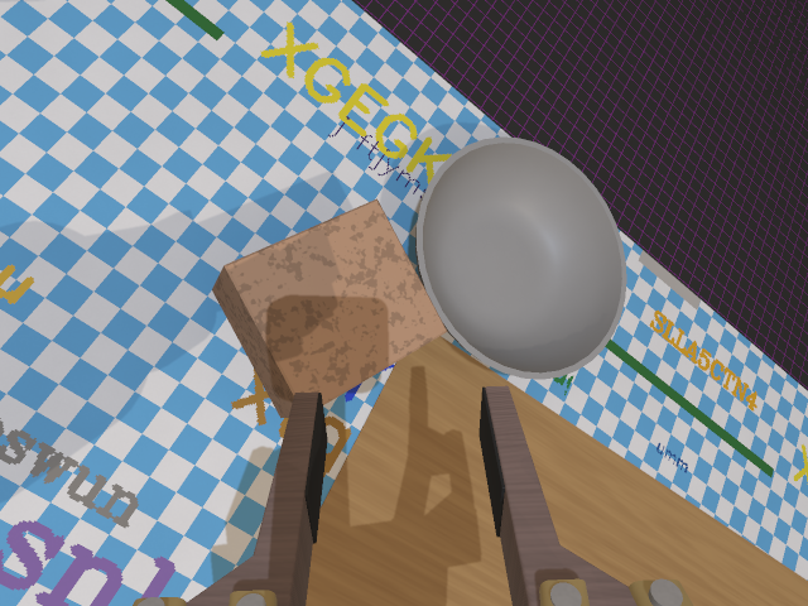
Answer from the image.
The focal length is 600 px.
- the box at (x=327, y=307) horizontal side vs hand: left
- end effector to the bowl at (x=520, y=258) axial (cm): 16.7
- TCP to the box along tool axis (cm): 8.3
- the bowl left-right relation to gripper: right
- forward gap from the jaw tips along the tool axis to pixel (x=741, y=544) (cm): 9.8
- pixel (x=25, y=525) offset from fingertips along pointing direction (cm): 3.2
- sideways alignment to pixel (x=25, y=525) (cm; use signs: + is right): -13.0
